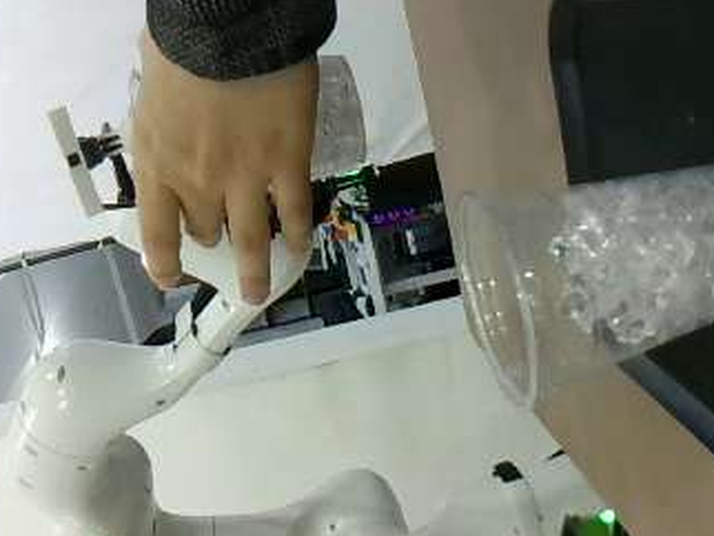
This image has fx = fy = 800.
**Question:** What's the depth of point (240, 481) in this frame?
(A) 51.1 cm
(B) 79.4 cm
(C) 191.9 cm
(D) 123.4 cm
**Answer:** C

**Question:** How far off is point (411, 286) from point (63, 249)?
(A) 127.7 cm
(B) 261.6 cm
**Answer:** A

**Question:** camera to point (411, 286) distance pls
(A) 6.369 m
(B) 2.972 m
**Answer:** B

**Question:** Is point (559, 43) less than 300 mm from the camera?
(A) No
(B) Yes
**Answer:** A

